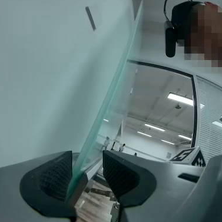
Q1. please estimate depth for point x=33, y=66
Give it in millimetres. Just the number.
A1. 110

Q2. Point x=52, y=133 or point x=101, y=78, farther from camera?
A2. point x=101, y=78

Q3. distance camera point x=141, y=62
Give it in millimetres. Just the number.
A3. 1350

Q4. Point x=78, y=93 is how far from point x=52, y=133, in millimetres? Just the number.
A4. 150

Q5. Guess how far point x=78, y=93 is from the lens. Give it in millimetres. Just the number.
A5. 271

Q6. I need to know which of point x=20, y=45 and point x=26, y=76 is farther from the camera.
A6. point x=26, y=76

Q7. Work out how far point x=101, y=78 is from point x=33, y=66. Give it in millimetres. Just the number.
A7. 310

